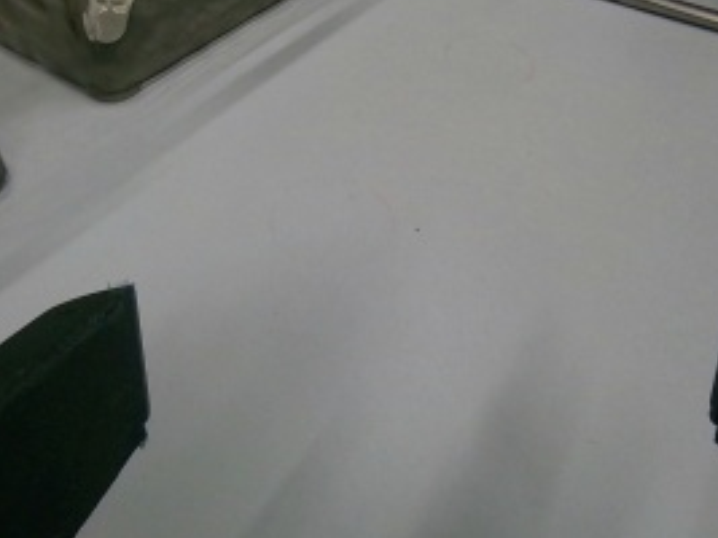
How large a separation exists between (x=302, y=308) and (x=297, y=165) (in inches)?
2.30

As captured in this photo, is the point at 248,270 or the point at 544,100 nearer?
the point at 248,270

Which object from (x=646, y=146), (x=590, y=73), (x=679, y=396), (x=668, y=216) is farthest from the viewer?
(x=590, y=73)

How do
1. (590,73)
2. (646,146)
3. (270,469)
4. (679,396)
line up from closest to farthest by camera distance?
(270,469) → (679,396) → (646,146) → (590,73)

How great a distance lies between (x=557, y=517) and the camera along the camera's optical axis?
132mm

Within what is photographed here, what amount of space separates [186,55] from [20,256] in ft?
0.342

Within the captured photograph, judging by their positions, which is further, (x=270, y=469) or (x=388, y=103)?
(x=388, y=103)

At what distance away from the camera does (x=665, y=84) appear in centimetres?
25.2

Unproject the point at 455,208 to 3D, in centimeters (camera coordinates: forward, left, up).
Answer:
(19.2, -3.2, 2.0)

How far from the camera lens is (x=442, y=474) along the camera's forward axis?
0.446 feet

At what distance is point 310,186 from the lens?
19.3 centimetres

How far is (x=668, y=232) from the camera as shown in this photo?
19.3 centimetres

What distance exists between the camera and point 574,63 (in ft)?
0.837

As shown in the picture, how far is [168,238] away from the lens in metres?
0.174

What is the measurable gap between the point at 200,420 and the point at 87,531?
0.032 m

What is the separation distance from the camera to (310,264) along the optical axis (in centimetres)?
17.2

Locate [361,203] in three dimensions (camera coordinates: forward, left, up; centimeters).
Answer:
(19.0, -0.1, 2.1)

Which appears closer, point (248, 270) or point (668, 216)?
point (248, 270)

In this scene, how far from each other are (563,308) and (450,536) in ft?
0.247

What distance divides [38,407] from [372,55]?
8.44 inches

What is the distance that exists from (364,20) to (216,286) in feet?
0.517

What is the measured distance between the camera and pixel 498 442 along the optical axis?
14.2 centimetres

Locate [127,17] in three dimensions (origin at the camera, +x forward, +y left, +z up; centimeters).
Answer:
(19.4, 7.7, 8.4)
